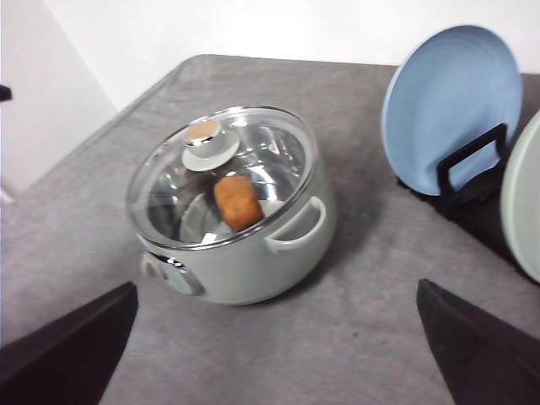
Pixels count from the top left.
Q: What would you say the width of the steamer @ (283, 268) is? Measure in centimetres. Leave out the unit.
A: 22.3
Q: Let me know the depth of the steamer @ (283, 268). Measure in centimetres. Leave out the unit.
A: 41.3
